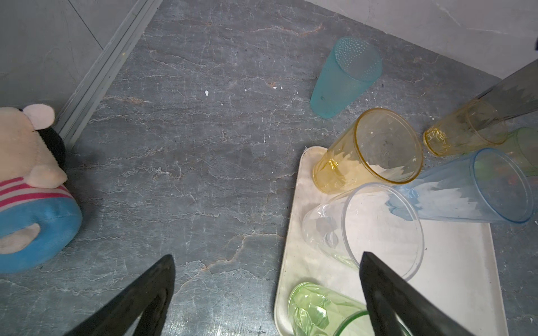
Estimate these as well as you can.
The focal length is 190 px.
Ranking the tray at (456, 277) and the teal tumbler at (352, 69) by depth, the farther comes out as the tray.
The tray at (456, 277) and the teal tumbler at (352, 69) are 37.4 cm apart.
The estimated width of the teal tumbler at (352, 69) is 7.1 cm.
